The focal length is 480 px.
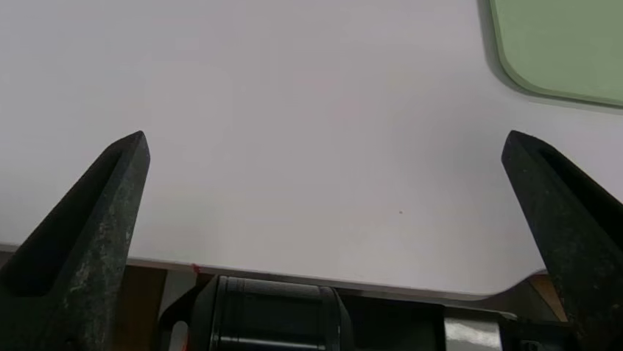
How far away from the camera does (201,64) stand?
36.2 cm

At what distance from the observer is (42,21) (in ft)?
1.167

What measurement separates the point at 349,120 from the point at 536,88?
0.534 feet

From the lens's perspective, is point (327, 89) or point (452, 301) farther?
point (327, 89)

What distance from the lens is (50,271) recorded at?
80mm

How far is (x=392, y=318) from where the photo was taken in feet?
1.022

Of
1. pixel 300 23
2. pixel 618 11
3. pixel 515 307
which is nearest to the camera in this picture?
pixel 515 307

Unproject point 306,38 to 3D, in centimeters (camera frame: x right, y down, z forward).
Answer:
(-0.4, -11.3, 38.9)

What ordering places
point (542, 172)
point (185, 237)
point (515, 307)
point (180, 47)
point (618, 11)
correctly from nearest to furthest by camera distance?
1. point (542, 172)
2. point (185, 237)
3. point (515, 307)
4. point (180, 47)
5. point (618, 11)

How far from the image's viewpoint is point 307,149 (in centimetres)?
34.6

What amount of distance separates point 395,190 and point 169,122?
0.169 metres

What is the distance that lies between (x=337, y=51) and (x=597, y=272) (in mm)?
322

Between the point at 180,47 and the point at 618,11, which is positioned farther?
the point at 618,11

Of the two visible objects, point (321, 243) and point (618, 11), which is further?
point (618, 11)

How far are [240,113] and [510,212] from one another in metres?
0.210

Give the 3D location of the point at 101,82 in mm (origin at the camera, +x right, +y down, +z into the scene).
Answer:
(-155, -68, 341)

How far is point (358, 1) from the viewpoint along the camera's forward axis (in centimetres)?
41.6

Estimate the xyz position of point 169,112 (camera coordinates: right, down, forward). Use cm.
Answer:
(-10.4, -4.6, 34.0)

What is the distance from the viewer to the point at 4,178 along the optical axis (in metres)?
0.301

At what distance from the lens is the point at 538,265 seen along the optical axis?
338 mm

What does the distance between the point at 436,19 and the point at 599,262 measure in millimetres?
368

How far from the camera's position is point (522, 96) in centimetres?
40.0

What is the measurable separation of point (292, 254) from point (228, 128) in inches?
4.05
